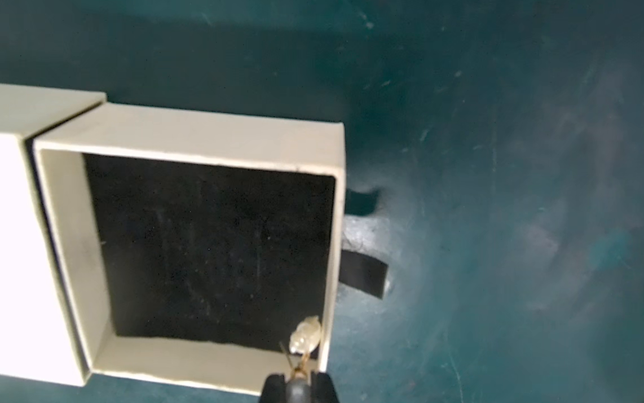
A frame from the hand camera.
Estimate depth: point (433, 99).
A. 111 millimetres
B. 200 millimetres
A.
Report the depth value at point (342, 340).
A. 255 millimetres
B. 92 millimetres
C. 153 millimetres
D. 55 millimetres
C.
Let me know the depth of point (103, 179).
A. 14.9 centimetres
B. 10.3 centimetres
B.
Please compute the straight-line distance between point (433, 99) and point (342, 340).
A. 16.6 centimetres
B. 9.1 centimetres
B.
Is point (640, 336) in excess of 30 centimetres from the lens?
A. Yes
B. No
B.
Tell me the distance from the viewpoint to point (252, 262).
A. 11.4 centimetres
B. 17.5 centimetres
A.
